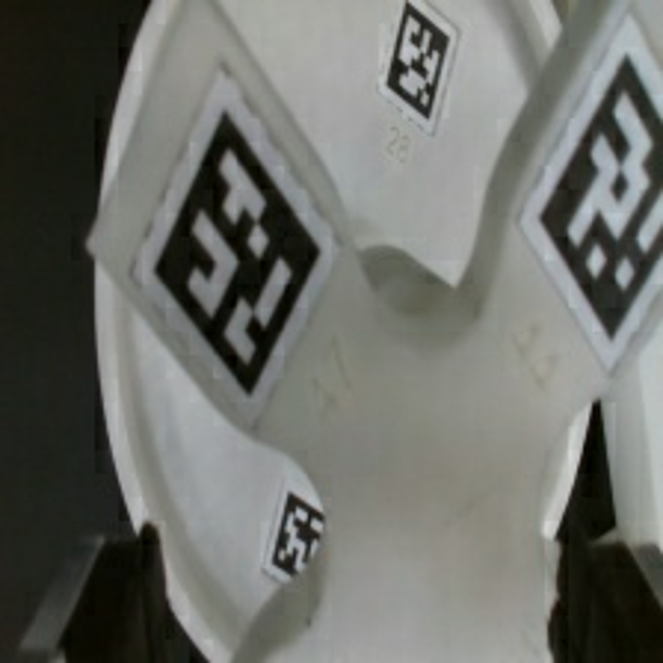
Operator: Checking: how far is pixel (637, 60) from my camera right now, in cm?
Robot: 7.8
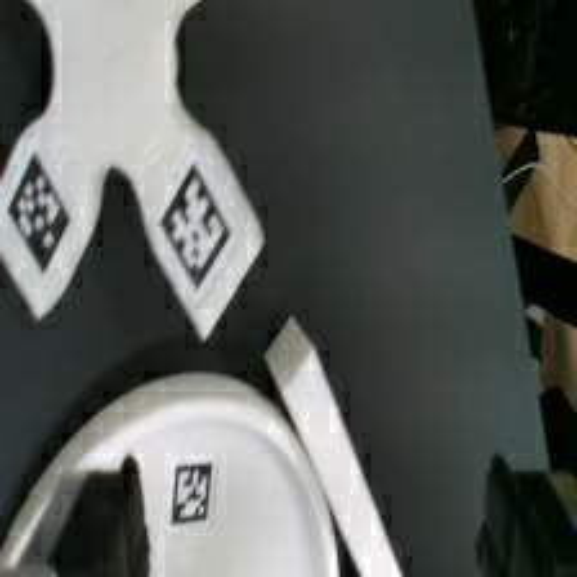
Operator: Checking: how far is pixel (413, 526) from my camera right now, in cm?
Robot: 31.6
